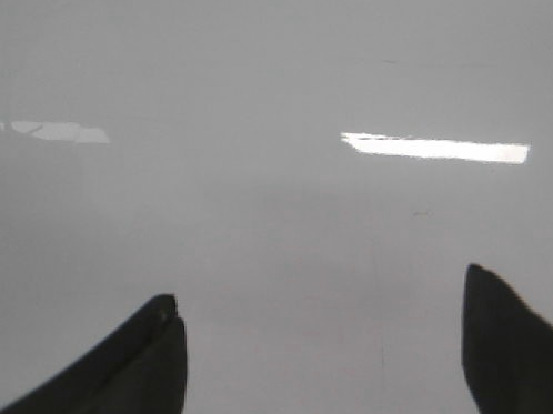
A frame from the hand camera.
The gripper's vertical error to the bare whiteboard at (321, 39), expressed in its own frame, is 3 cm up.
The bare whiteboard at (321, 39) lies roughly 28 cm from the fingertips.
